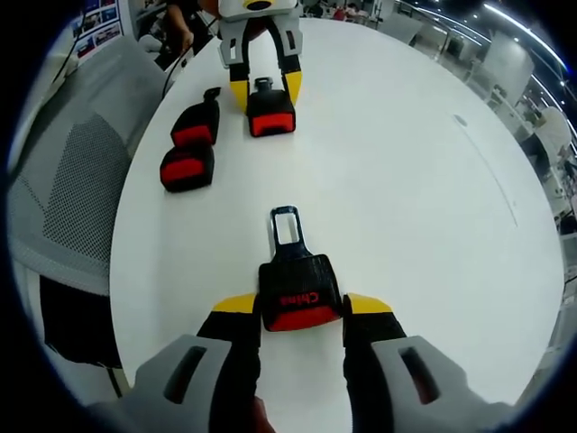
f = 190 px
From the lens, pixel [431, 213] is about 17 centimetres away.
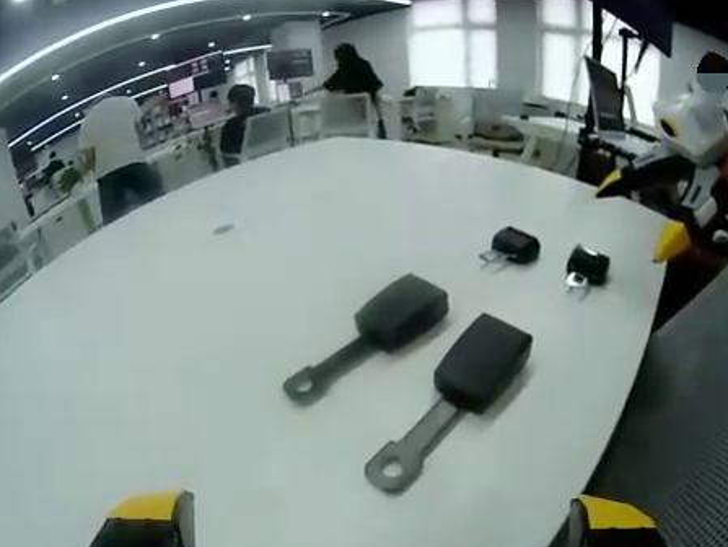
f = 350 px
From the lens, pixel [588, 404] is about 21 centimetres away.
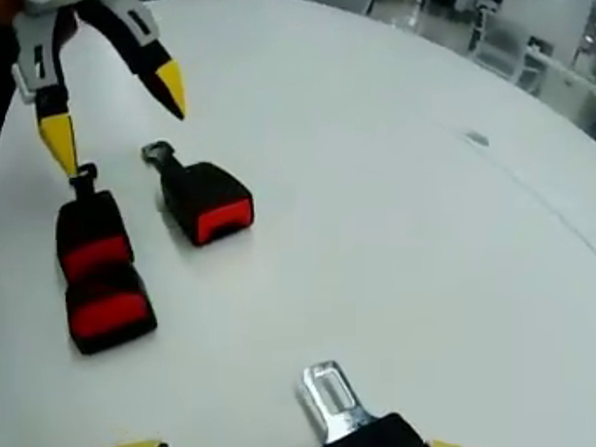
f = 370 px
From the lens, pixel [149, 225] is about 28 centimetres away.
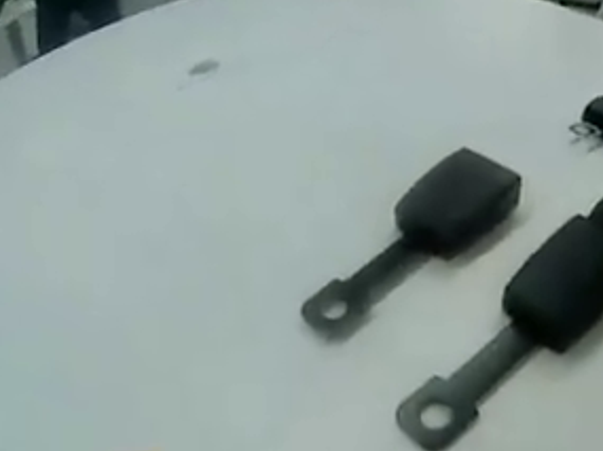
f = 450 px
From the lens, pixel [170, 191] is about 33 centimetres away.
